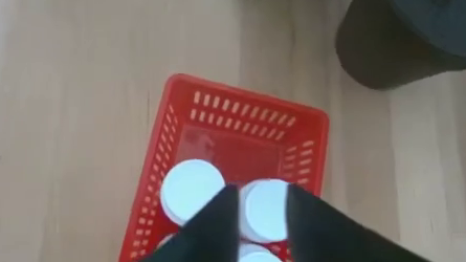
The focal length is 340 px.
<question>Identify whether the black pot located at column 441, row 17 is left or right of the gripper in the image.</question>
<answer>right</answer>
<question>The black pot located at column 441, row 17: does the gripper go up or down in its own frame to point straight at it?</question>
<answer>up</answer>
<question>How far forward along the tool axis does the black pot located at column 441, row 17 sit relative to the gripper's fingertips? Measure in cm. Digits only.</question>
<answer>15.6</answer>
